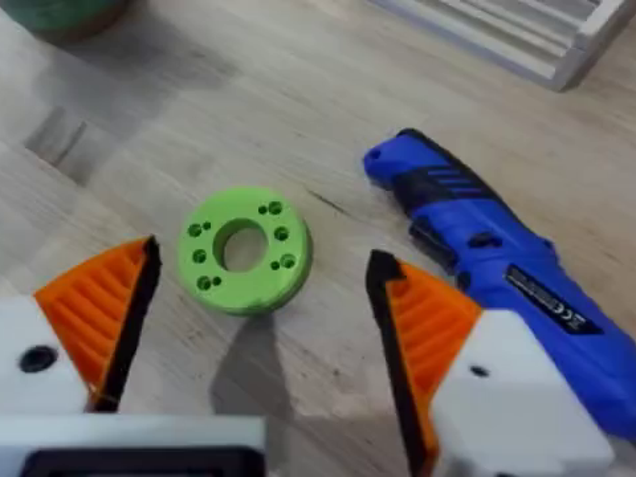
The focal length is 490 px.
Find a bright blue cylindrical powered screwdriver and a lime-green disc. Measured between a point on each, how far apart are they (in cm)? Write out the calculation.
Bright blue cylindrical powered screwdriver: at (469, 232), depth: about 27.3 cm
Lime-green disc: at (252, 292), depth: about 30.9 cm
Offset in the image plane: about 12.8 cm
Depth offset = 30.9 - 27.3 = 3.6 cm
Total distance = sqrt(offset in the image plane^2 + depth offset^2) = sqrt(12.8^2 + 3.6^2) = 13.3 cm
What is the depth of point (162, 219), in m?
0.363
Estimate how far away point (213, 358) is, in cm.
32.1
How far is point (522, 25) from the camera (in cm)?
33.2
